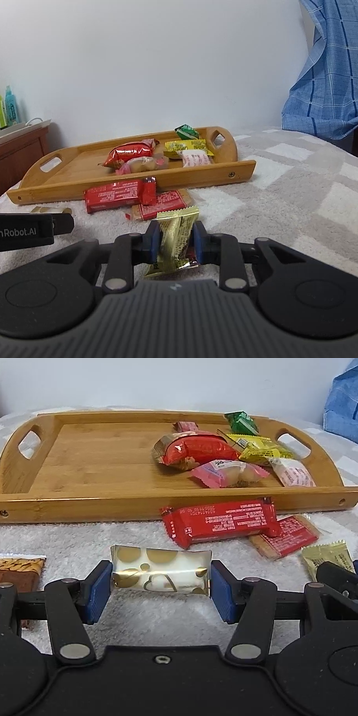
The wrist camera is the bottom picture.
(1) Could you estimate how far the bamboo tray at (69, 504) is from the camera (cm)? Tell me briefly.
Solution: The range from the camera to the bamboo tray at (69, 504) is 21.7 centimeters.
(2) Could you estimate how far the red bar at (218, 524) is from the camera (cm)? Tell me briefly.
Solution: The range from the camera to the red bar at (218, 524) is 21.5 centimeters.
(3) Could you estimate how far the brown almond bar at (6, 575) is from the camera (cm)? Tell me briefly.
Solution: The range from the camera to the brown almond bar at (6, 575) is 16.8 centimeters.
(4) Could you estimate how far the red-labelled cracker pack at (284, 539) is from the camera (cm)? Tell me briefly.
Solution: The range from the camera to the red-labelled cracker pack at (284, 539) is 22.0 centimeters.
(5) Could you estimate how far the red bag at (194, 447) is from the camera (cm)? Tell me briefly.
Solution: The range from the camera to the red bag at (194, 447) is 28.6 centimeters.
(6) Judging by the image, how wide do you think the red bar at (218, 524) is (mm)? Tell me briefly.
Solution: The width across the red bar at (218, 524) works out to 28 millimeters.
